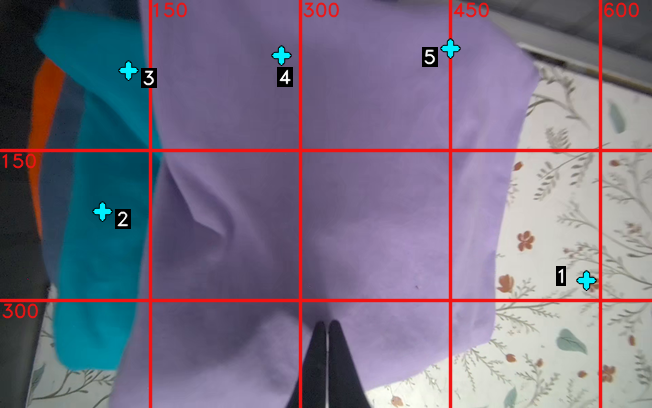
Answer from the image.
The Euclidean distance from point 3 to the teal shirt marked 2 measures 6.5 cm.
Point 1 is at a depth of 20.7 cm.
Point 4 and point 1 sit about 30.5 cm from each other.
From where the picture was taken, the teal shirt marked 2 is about 11.2 cm away.
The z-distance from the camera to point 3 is 10.7 cm.
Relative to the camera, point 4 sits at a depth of 10.2 cm.
